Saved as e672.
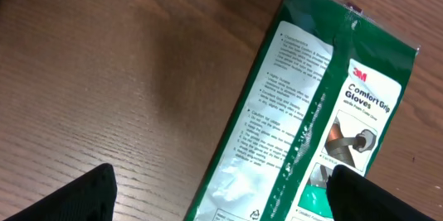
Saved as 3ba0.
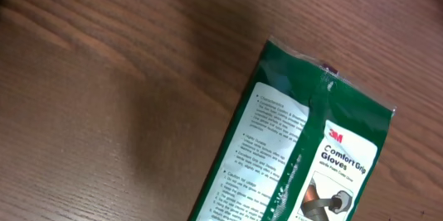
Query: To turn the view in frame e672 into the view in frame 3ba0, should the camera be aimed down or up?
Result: up
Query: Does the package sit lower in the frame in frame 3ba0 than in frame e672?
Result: yes
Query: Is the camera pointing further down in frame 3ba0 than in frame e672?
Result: no
